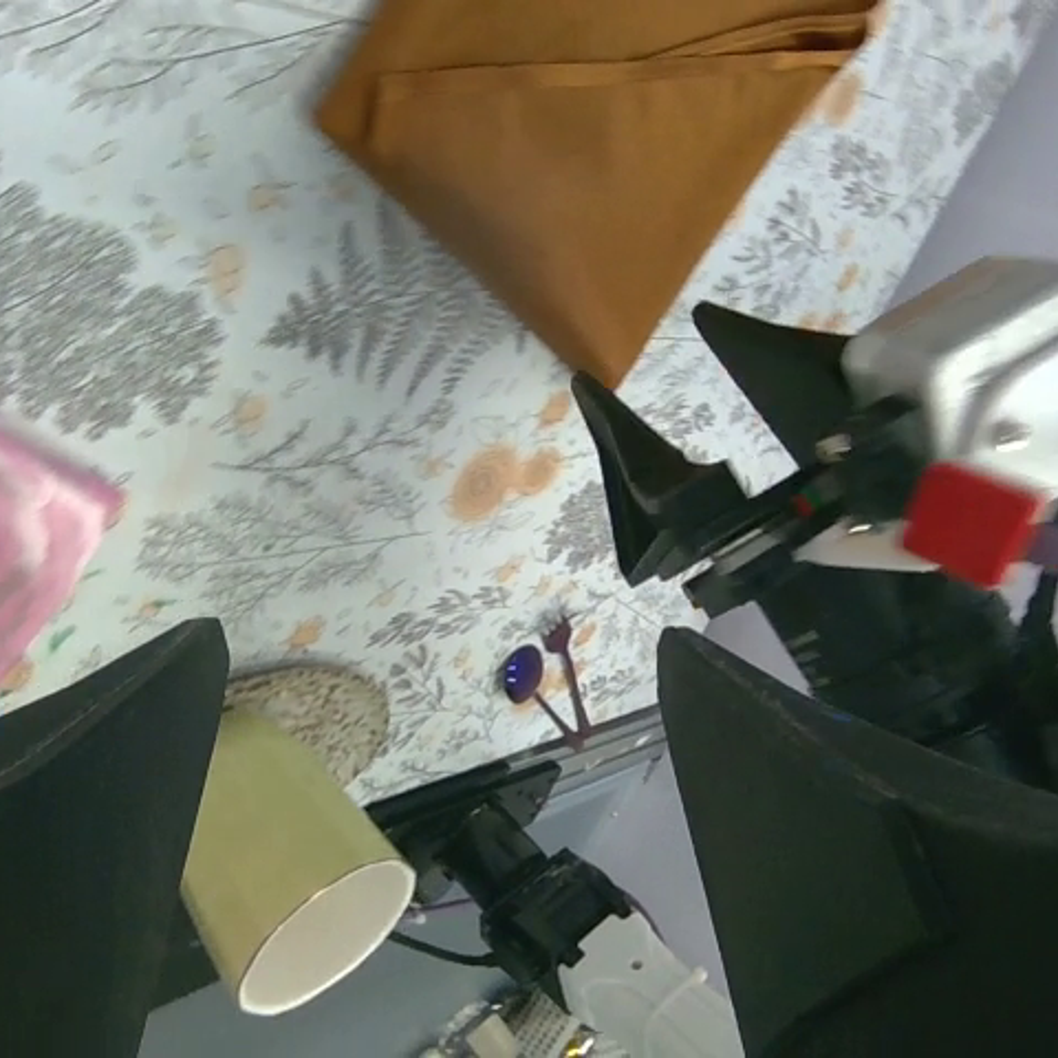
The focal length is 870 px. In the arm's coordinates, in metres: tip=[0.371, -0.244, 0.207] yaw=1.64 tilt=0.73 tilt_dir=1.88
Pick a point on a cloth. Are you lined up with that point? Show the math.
Cloth: pixel (574, 142)
Where the gripper would land if lowered straight down: (32, 287)
Gap right in the image: about 0.220 m
Gap up in the image: about 0.002 m
Image right, in the arm's axes = (cos(yaw), sin(yaw)) = (cos(1.64), sin(1.64)) = (-0.069, 0.998)
Image up, in the arm's axes = (-sin(yaw), cos(yaw)) = (-0.998, -0.069)
Move = gap right * image right + gap up * image up = 0.220 * (-0.069, 0.998) + 0.002 * (-0.998, -0.069) = (-0.017, 0.219) m
Target = tip + move = (0.371, -0.244) + (-0.017, 0.219) = (0.354, -0.025) m
Distance to move = sqrt((-0.017)^2 + 0.219^2) = 0.220 m
Lined up (within 0.02 m)? 0.220 >= 0.02, so no
